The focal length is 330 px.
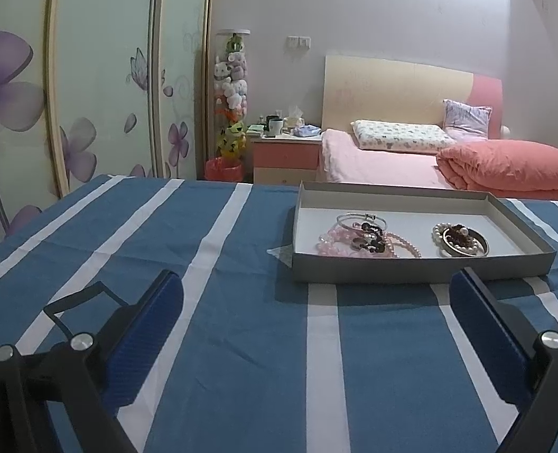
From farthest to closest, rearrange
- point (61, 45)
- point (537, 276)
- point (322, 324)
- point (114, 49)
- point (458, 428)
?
point (114, 49) > point (61, 45) > point (537, 276) > point (322, 324) > point (458, 428)

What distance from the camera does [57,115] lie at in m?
0.756

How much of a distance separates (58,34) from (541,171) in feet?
6.367

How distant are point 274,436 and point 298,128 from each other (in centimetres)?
212.3

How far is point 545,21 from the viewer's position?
5.428 ft

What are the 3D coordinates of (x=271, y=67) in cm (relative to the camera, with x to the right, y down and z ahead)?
(-7.6, -113.5, 213.7)

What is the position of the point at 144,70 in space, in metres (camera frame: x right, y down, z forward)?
(-0.671, -0.718, 1.337)

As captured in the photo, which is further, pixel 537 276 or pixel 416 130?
pixel 416 130

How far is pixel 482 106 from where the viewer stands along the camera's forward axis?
6.624 ft

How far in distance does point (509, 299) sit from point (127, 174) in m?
1.448

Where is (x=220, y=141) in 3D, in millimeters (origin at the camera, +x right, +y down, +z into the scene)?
(-420, -590, 2213)

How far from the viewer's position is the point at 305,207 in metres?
0.483

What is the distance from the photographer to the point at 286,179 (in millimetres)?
2150

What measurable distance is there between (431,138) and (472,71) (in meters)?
0.833

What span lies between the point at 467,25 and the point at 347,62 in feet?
3.427

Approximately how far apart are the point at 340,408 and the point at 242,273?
17.9 centimetres

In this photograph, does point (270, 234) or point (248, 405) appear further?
point (270, 234)

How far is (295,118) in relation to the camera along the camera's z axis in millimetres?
2162

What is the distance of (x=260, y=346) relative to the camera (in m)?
0.253

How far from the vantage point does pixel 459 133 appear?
1.971 metres

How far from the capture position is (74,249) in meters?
0.353

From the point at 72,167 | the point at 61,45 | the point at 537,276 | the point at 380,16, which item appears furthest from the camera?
the point at 380,16

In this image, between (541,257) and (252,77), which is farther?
(252,77)
